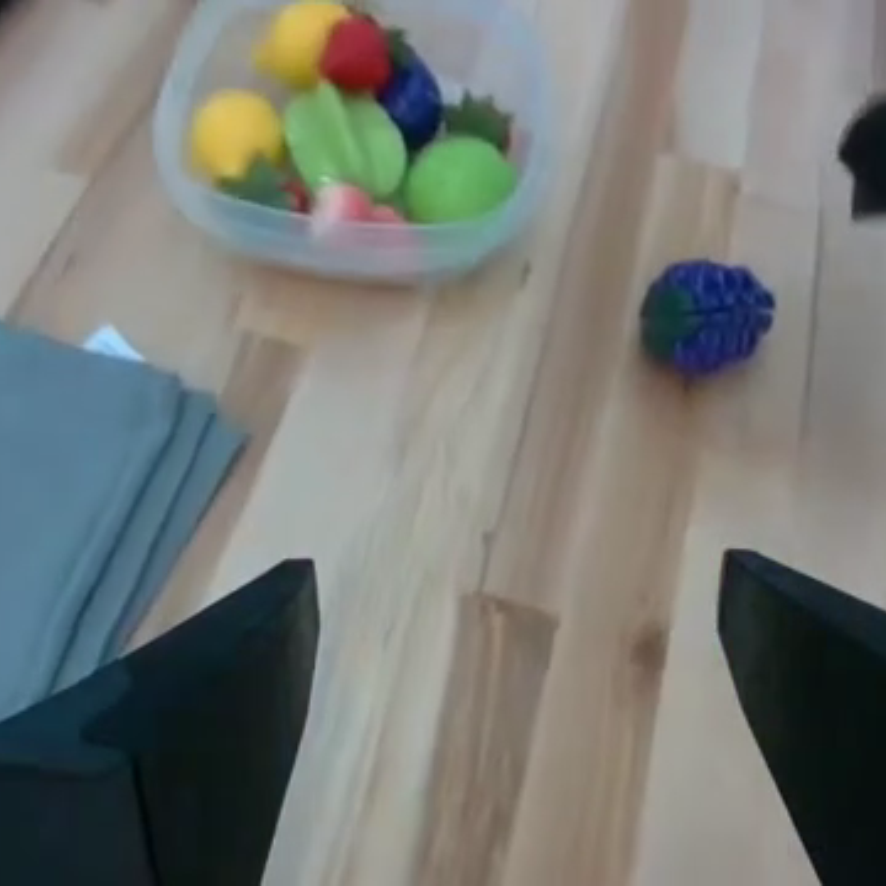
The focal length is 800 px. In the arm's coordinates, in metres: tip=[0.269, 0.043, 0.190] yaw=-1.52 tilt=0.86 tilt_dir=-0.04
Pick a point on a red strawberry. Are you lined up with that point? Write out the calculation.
Red strawberry: at (353, 65)
Going straight down, the gripper lands at: (411, 776)
Gap right in the picture ≈ -0.038 m
Gap up in the picture ≈ 0.285 m
Picture right, in the arm's axes = (cos(yaw), sin(yaw)) = (cos(-1.52), sin(-1.52)) = (0.051, -0.999)
Picture up, in the arm's axes = (-sin(yaw), cos(yaw)) = (0.999, 0.051)
Move = gap right × picture right + gap up × picture up = -0.038 × (0.051, -0.999) + 0.285 × (0.999, 0.051) = (0.283, 0.052) m
Target = tip + move = (0.269, 0.043) + (0.283, 0.052) = (0.552, 0.095) m
Distance to move = √(0.283² + 0.052²) = 0.288 m
Lined up (within 0.02 m)? 0.288 ≥ 0.02, so no
